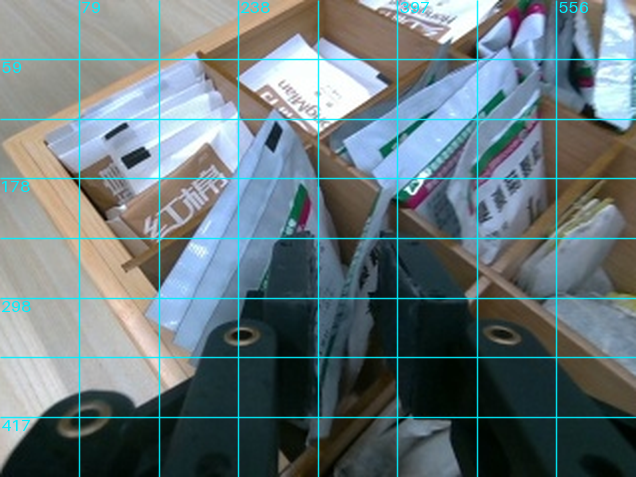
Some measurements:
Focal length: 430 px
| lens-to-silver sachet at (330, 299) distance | 10.7 cm |
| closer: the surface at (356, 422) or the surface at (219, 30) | the surface at (356, 422) |
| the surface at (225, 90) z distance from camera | 17.0 cm |
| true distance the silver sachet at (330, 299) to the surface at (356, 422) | 3.1 cm |
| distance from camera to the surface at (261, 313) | 8.1 cm |
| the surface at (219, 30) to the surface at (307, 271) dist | 14.3 cm |
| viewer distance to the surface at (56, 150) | 15.0 cm |
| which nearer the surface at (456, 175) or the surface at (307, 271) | the surface at (307, 271) |
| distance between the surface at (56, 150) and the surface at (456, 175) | 13.5 cm |
